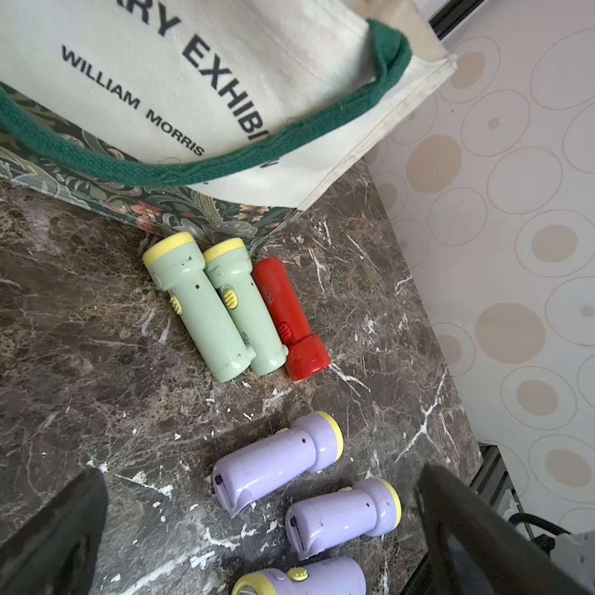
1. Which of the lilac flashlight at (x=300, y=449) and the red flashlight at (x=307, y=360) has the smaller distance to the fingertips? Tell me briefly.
The nearer one: the lilac flashlight.
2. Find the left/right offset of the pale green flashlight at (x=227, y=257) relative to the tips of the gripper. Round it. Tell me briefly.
Something like 3 centimetres left.
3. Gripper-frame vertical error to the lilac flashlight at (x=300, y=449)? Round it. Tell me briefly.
Go 15 centimetres down.
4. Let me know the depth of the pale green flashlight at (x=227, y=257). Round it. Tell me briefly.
It's about 30 centimetres away.
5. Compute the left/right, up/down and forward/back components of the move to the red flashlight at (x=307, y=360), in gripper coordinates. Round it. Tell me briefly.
You'd move 5 centimetres right, 11 centimetres down and 20 centimetres forward.
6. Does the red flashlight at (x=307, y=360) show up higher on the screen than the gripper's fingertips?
Yes.
